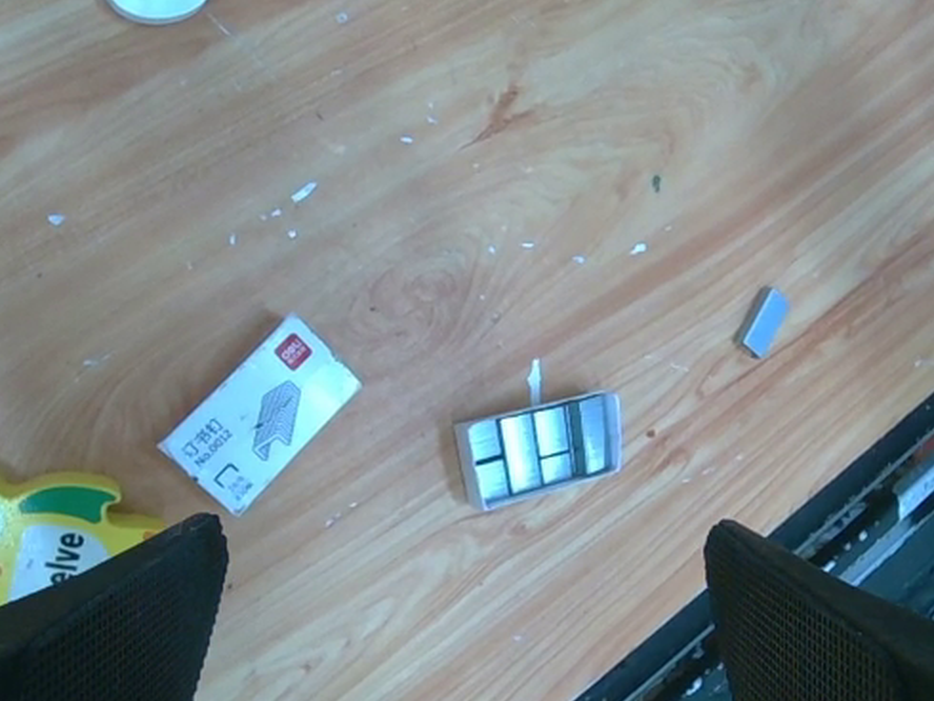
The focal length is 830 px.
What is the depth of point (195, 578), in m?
0.13
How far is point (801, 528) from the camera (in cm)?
37.0
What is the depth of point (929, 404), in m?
0.39
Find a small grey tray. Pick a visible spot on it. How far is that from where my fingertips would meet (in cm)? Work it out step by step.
Where the fingertips would meet: at (460, 530), depth ≈ 14.9 cm
Small grey tray: at (542, 448), depth ≈ 29.1 cm
Ahead = object depth - fingertip depth = 29.1 - 14.9 = 14.2 cm
Right of the fingertips ≈ 2.8 cm
Down from the fingertips ≈ -1.1 cm
Distance = √(ahead² + right² + down²) = √(14.2² + 2.8² + (-1.1)²) = 14.5 cm
